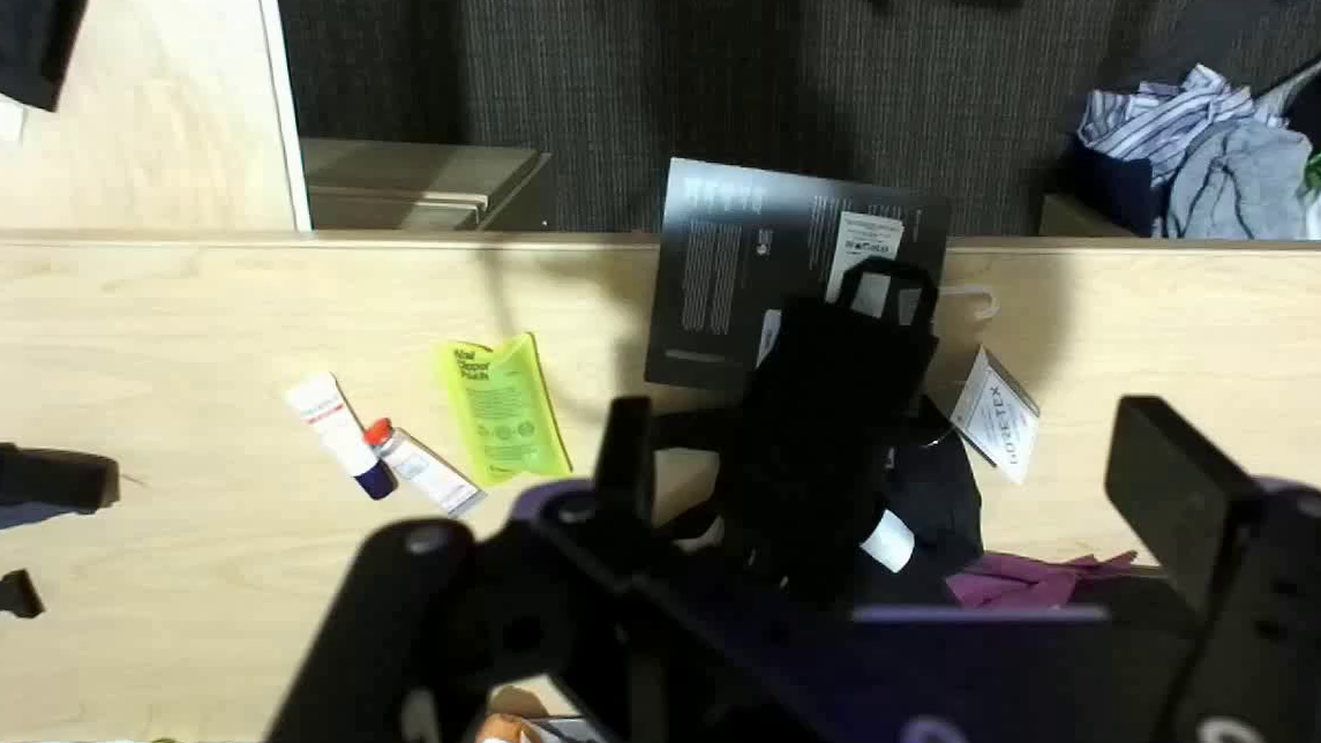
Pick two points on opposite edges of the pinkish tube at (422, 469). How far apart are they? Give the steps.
Real span ≈ 7.9 cm
Edges: (367, 431), (474, 504)
Apparent span = √((474 - 367)² + (504 - 431)²) = 130 px
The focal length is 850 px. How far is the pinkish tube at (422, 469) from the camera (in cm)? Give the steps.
Depth = focal length · real span / apparent span = 850 · 7.9 / 130 = 51.7 cm
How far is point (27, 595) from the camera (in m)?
0.56
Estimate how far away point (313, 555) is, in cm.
55.7
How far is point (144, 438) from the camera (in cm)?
52.0
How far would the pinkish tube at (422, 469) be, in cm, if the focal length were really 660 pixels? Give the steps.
Depth = focal length · real span / apparent span = 660 · 7.9 / 130 = 40.1 cm
